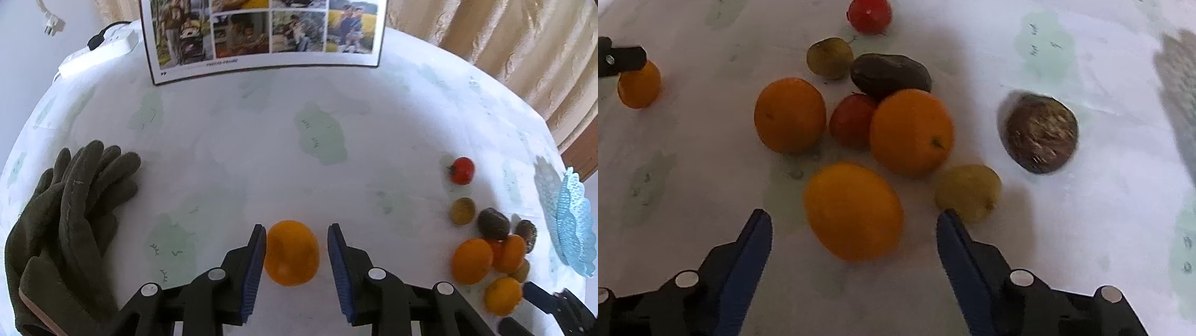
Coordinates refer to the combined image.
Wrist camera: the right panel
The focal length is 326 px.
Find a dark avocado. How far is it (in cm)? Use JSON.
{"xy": [890, 74], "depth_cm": 16.0}
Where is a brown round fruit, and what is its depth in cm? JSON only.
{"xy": [1041, 132], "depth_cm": 13.1}
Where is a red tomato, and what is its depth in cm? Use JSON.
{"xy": [869, 13], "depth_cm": 20.2}
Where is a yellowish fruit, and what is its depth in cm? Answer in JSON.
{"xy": [967, 192], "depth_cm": 12.4}
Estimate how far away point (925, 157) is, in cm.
13.5
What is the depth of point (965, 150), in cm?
15.6
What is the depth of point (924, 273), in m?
0.129
